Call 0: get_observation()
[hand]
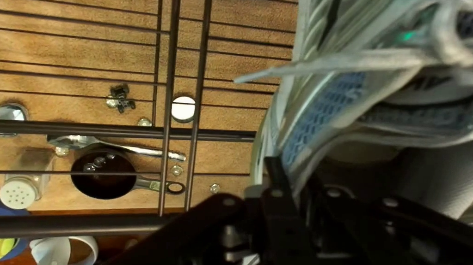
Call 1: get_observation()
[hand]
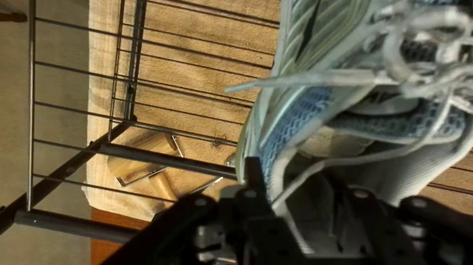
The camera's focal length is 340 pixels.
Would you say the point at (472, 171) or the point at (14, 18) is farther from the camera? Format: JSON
{"result": "point at (14, 18)"}
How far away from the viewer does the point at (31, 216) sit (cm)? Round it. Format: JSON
{"result_cm": 27}
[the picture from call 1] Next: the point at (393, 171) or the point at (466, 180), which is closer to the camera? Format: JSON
{"result": "point at (393, 171)"}
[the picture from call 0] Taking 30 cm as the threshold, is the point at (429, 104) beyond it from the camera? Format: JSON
{"result": false}
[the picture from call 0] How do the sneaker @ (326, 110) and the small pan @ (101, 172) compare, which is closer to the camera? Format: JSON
{"result": "sneaker"}
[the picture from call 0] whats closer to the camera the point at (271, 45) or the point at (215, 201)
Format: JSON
{"result": "point at (215, 201)"}
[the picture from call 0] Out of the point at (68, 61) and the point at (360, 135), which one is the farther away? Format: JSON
{"result": "point at (68, 61)"}
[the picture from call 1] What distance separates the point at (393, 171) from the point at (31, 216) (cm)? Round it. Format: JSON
{"result_cm": 27}
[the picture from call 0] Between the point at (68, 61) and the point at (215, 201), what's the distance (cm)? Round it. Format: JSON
{"result_cm": 42}
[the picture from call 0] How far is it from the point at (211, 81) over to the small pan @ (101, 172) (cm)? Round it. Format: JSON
{"result_cm": 22}
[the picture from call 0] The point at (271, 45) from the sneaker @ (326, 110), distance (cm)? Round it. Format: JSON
{"result_cm": 40}
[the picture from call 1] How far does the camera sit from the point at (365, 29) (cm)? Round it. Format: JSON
{"result_cm": 13}
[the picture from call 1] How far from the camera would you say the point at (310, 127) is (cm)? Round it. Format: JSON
{"result_cm": 14}
